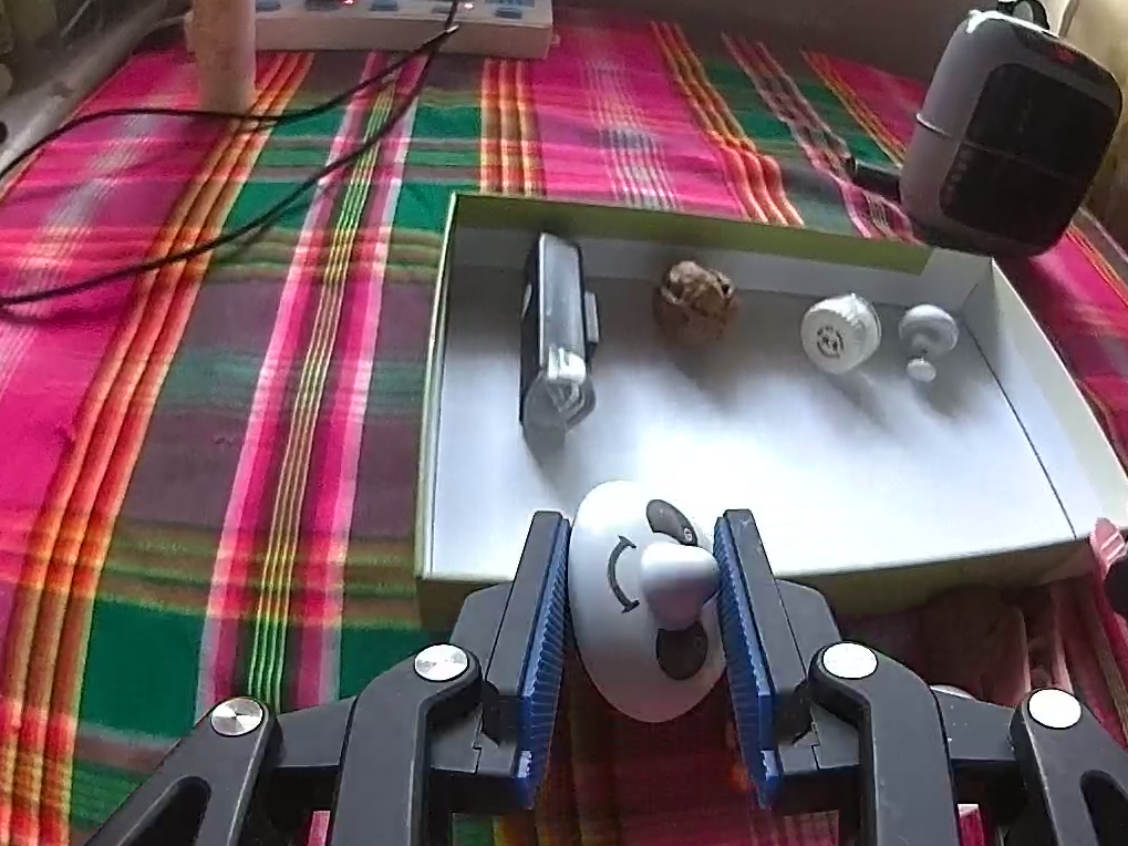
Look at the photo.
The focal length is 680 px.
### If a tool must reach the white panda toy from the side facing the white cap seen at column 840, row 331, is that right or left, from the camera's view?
right

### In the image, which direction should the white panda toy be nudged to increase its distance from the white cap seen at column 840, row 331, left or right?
left

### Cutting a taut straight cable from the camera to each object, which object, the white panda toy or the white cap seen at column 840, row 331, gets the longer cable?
the white cap

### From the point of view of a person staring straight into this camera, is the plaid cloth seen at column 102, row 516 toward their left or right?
right

